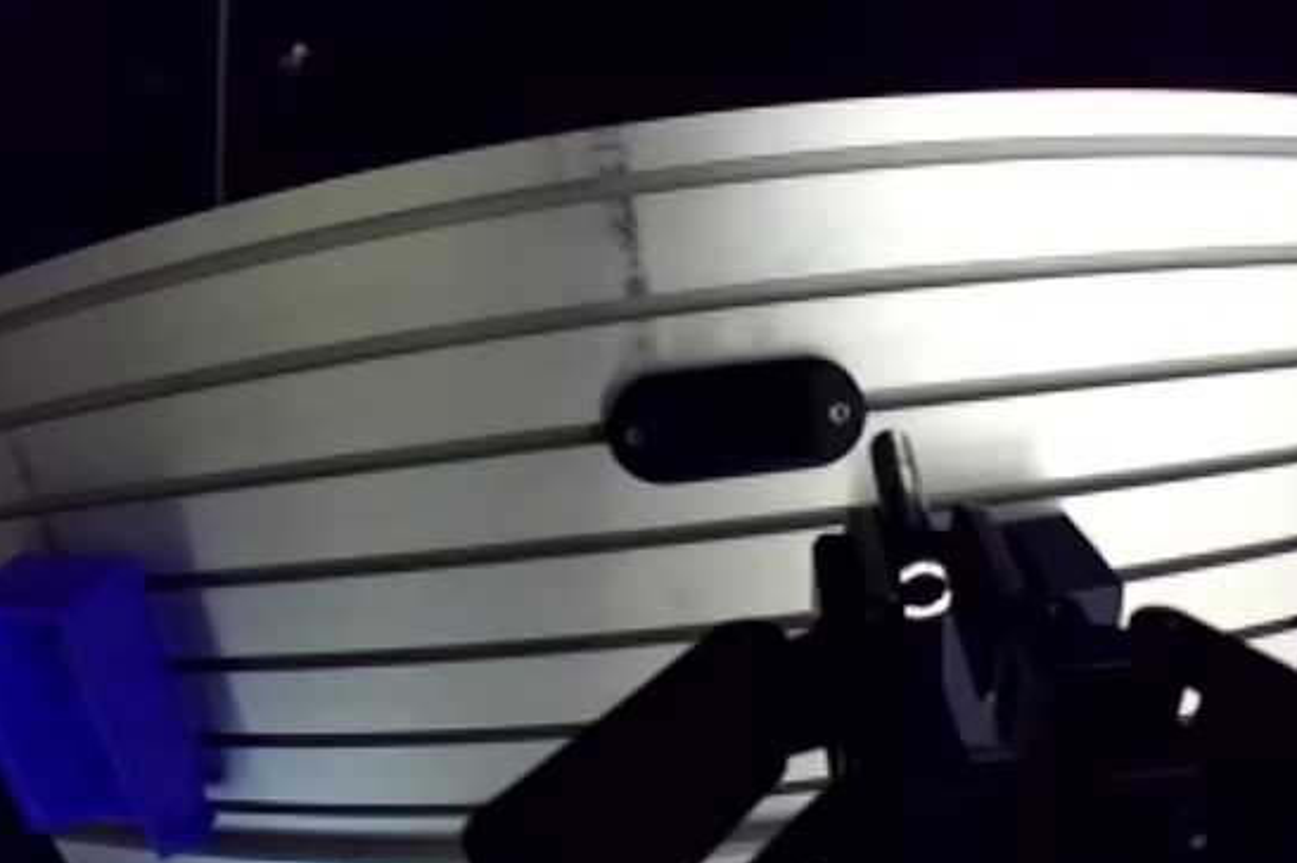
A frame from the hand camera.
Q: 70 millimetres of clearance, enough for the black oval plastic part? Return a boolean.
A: True
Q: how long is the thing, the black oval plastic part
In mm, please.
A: 103 millimetres
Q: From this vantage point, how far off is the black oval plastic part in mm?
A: 366 millimetres
